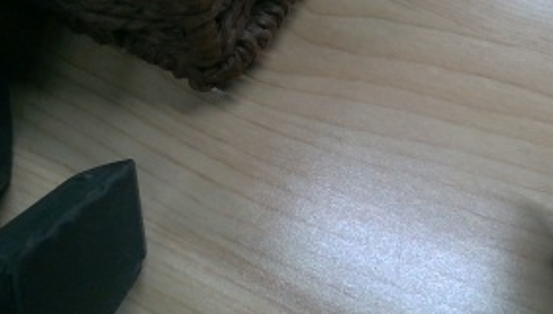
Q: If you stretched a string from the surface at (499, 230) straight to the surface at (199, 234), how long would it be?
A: 7.1 centimetres
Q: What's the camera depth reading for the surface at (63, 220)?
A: 6.5 centimetres
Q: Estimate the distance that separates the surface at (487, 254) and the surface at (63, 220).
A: 8.7 centimetres
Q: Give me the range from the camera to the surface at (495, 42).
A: 11.9 centimetres
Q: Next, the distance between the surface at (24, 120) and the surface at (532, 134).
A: 13.6 centimetres
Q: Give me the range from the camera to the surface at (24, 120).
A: 12.1 centimetres
